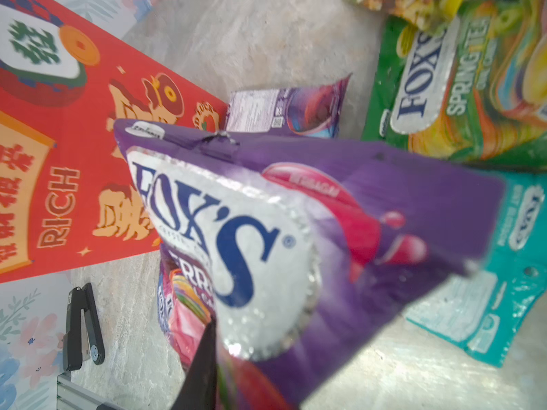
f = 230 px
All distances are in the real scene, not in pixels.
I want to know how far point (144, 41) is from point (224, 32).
21.7 centimeters.

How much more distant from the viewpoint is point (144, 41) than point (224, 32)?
8.9 centimeters.

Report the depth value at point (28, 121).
11.5 centimeters.

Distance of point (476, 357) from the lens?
20.4 centimeters.

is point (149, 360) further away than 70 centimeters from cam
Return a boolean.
False

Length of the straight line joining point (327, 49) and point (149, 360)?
50.3 centimeters.

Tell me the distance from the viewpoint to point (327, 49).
27.8 centimeters.

